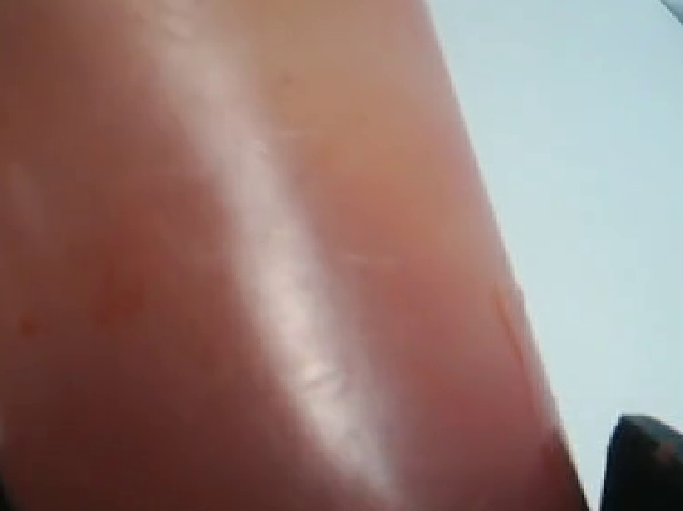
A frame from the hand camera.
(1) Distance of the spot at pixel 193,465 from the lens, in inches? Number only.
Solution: 3.1
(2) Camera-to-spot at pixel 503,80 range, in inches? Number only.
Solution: 21.7
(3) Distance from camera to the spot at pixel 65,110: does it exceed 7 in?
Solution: nope
